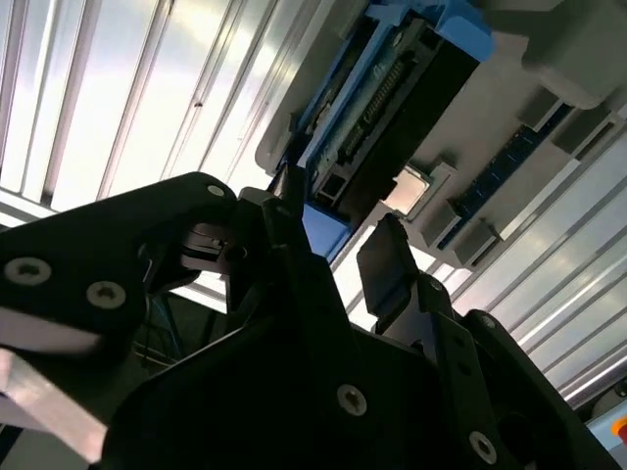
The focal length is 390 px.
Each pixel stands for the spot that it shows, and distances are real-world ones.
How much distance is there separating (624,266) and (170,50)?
1.379 feet

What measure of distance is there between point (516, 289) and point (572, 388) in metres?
0.18

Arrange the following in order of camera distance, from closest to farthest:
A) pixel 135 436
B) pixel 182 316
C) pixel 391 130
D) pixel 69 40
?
pixel 135 436 < pixel 391 130 < pixel 69 40 < pixel 182 316

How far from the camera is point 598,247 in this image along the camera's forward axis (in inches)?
13.39

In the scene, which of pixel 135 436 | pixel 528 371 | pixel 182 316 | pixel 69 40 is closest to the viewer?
pixel 135 436

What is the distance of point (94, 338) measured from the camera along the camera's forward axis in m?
0.06

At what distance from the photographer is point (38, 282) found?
64 mm

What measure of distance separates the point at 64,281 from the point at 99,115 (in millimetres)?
259

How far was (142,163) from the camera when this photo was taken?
0.983 feet

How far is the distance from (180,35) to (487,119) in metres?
0.22

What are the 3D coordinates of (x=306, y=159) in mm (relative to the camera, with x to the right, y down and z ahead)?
(-3, -34, 179)

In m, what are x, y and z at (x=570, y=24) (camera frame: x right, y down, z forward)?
(0.082, -0.066, 0.122)

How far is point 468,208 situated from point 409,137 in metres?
0.18

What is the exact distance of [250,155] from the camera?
0.30 meters

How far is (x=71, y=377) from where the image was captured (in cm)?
6.3

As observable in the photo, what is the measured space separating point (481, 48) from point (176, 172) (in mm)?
251

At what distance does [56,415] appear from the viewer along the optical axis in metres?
0.06

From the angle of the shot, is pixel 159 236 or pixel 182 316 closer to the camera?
pixel 159 236

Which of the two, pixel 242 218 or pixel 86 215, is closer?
pixel 86 215

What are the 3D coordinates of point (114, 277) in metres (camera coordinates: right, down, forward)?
(-0.036, 0.008, 0.071)

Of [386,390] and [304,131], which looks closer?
[386,390]

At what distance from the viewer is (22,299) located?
0.198 ft

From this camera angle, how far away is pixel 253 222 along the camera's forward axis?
113 millimetres
